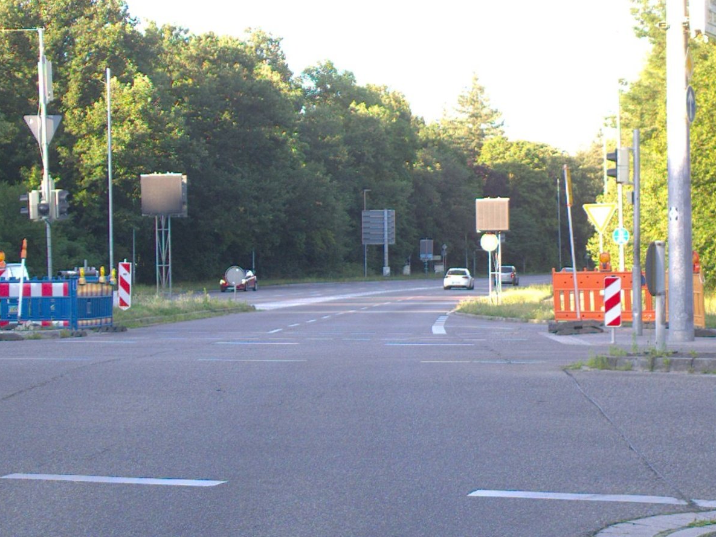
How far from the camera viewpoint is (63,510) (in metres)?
11.6

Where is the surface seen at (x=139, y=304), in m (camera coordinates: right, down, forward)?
(-5.12, 0.83, 48.54)

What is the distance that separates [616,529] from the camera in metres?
10.8

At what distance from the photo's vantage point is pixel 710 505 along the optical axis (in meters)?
11.5

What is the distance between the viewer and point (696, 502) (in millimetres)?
11641

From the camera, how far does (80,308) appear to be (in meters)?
42.3

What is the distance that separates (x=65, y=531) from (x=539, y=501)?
2.76 metres

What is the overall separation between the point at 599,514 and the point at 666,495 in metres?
0.87

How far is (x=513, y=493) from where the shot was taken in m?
12.2

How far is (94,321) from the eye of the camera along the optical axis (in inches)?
1513

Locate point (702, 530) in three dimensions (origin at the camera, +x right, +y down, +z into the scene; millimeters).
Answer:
(1788, 1354, 10773)

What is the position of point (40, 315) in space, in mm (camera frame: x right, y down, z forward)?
(-6387, 945, 41639)

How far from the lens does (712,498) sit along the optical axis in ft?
39.0

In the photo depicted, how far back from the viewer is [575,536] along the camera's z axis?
10446 millimetres
